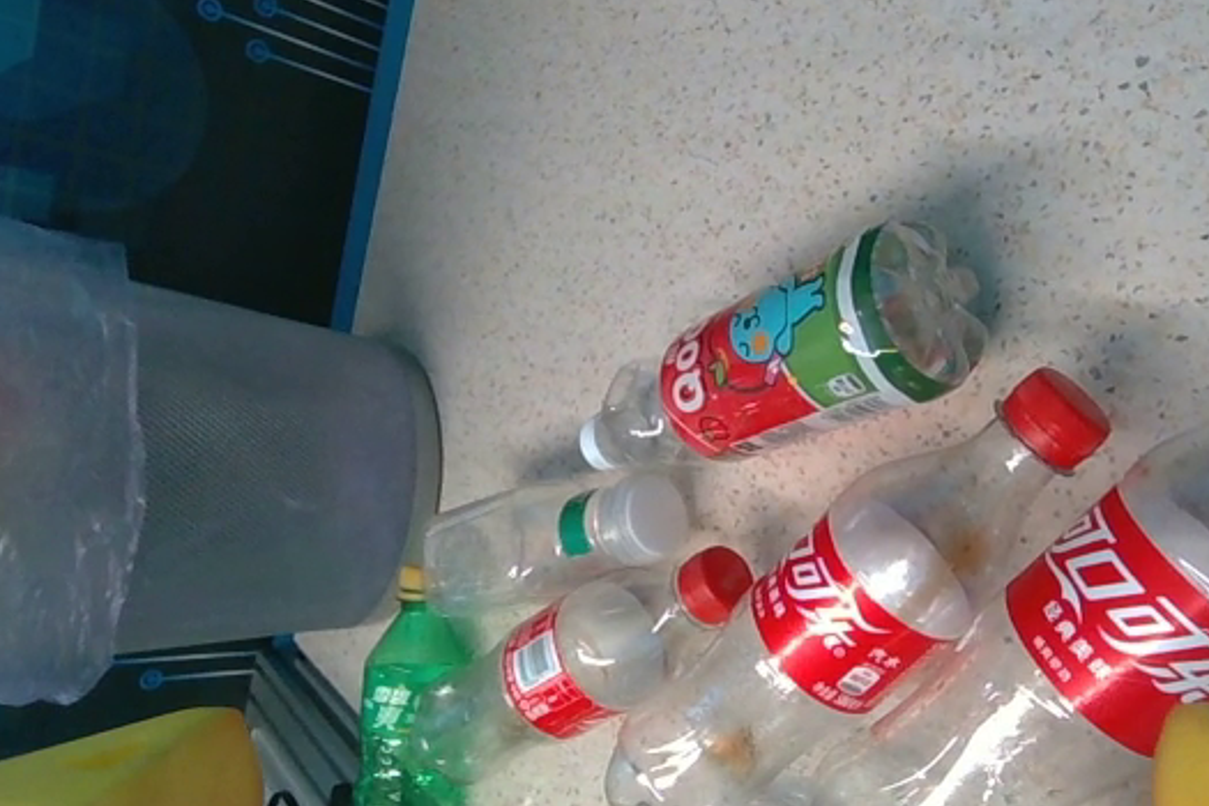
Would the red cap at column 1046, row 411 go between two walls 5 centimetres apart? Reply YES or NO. YES
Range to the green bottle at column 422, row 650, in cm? 52.4 centimetres
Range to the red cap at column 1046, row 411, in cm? 26.6 centimetres
